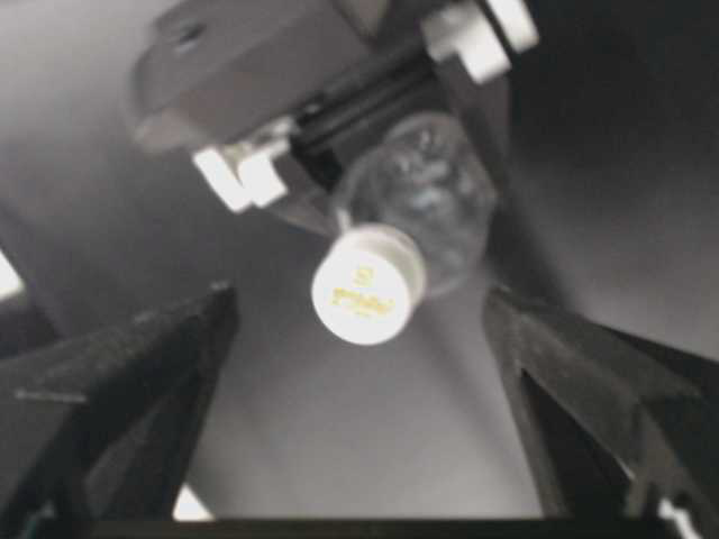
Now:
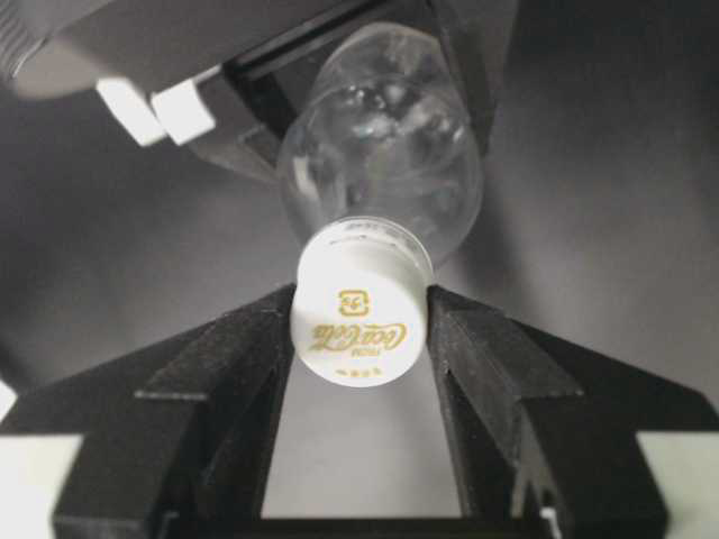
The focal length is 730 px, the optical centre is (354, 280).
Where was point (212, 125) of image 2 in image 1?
[286, 192]
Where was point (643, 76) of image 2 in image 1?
[650, 134]
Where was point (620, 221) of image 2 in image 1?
[655, 262]
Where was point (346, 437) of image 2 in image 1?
[435, 483]
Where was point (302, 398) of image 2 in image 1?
[392, 446]
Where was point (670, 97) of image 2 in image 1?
[677, 149]
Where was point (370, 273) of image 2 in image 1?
[364, 249]
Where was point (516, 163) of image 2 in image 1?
[552, 218]
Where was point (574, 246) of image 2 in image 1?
[616, 288]
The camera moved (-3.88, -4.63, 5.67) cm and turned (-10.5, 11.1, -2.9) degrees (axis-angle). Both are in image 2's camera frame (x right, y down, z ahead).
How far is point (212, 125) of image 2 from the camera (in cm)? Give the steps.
Same point in image 1: (286, 192)
Lens distortion: small
With the camera's turn undone = (286, 192) rotated by (10.5, -11.1, 2.9) degrees = (141, 38)
Parallax in y = 38 - 125 = -87 px
Pixels from centre = 38 - 280 = -242 px
Depth = (focal length * move down - pixels from centre * move ahead) / parallax = (730 * (-4.63) - (-242) * 5.67) / (-87) = (-3379.9 - (-1372.14)) / (-87) = -2007.76 / (-87) = 23.1 cm
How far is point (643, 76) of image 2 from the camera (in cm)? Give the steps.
Same point in image 1: (650, 134)
Lens distortion: small
With the camera's turn undone = (650, 134) rotated by (10.5, -11.1, 2.9) degrees = (516, 13)
Parallax in x = 516 - 643 = -127 px
Pixels from centre = 516 - 354 = 162 px
Depth = (focal length * move right - pixels from centre * move ahead) / parallax = (730 * (-3.88) - 162 * 5.67) / (-127) = (-2832.4 - 918.54) / (-127) = -3750.94 / (-127) = 29.5 cm
